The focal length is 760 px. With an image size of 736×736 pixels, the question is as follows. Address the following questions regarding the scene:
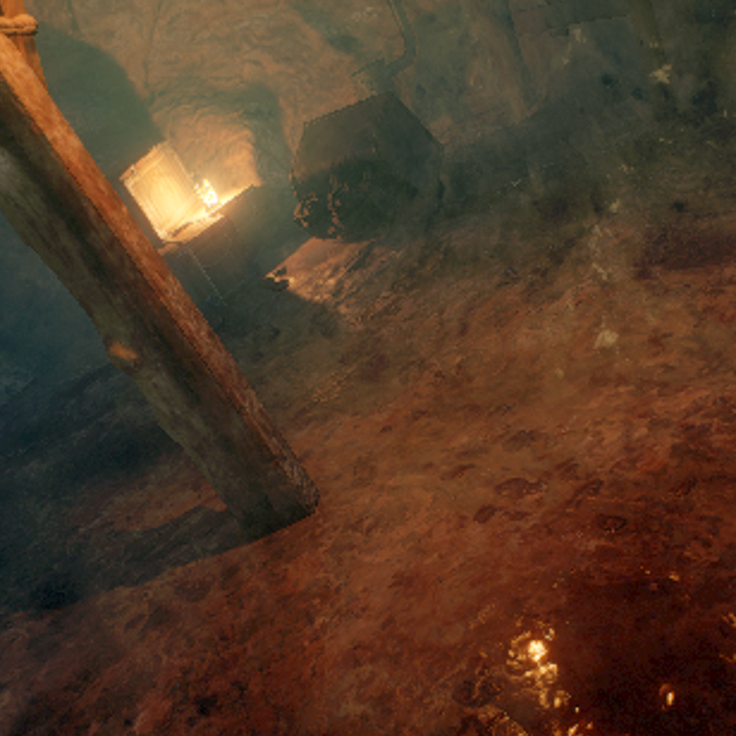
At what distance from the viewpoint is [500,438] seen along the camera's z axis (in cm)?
446

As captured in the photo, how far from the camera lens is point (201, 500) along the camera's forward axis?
576cm

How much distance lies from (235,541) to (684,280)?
11.2 ft

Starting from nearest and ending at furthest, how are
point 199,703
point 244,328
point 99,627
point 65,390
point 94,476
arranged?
point 199,703
point 99,627
point 94,476
point 244,328
point 65,390

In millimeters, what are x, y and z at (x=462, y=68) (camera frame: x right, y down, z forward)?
(1460, -4240, 12065)

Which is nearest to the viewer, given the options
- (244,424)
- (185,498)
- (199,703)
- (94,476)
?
(199,703)

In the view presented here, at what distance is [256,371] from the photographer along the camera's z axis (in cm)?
739

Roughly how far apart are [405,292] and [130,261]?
3.63 m

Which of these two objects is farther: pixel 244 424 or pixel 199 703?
pixel 244 424

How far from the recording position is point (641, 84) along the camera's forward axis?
9195 mm

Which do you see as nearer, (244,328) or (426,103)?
(244,328)

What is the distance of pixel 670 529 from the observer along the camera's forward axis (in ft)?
10.4

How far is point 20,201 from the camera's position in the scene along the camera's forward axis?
4086 mm

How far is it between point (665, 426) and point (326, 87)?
409 inches

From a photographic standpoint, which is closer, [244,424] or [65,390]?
[244,424]

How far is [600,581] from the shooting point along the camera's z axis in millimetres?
3040

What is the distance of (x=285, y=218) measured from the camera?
1157cm

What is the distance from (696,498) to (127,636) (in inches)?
133

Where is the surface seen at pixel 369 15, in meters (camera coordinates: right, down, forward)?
(0.12, -5.13, 12.72)

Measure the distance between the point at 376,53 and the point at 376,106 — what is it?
3.88 meters

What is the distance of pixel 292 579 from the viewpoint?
168 inches

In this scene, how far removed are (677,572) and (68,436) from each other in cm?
683

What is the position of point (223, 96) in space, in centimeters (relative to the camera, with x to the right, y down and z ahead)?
(-211, -397, 1294)
